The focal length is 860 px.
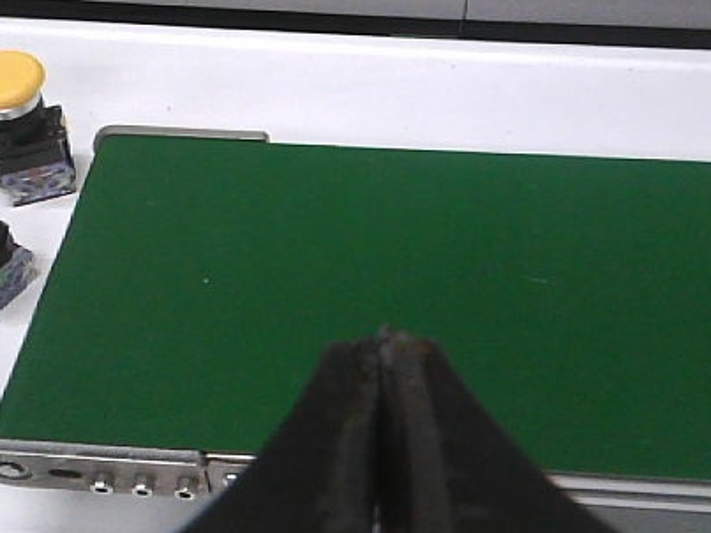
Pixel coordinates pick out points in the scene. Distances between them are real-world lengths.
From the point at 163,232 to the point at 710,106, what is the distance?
0.327m

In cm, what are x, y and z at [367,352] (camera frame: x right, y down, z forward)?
(0.2, 1.1, 10.8)

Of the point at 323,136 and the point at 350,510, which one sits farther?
the point at 323,136

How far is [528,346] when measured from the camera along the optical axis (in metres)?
0.326

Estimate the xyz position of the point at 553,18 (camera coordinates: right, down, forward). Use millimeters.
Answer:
(123, -154, 528)

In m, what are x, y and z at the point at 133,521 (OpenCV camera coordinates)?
(-0.089, 0.101, 0.359)

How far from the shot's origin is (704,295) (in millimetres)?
339

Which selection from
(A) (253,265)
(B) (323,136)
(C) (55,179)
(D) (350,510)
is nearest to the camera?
(D) (350,510)

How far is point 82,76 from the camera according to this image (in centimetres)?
51.7

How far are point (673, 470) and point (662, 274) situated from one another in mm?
83

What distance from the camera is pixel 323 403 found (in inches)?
3.79

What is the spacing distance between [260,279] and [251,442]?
0.069 metres

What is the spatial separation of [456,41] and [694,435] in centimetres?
31.3

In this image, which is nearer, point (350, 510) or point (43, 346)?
point (350, 510)

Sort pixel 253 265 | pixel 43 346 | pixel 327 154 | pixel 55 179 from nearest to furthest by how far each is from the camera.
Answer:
pixel 43 346 → pixel 253 265 → pixel 327 154 → pixel 55 179

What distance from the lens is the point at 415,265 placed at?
13.75 inches

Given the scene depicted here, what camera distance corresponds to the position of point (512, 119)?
0.494m

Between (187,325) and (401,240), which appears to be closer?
(187,325)

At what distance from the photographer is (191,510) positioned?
359 mm

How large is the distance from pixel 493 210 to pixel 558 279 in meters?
0.042

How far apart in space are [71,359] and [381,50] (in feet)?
0.965

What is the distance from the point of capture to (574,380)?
0.317 m

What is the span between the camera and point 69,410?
31.2 centimetres
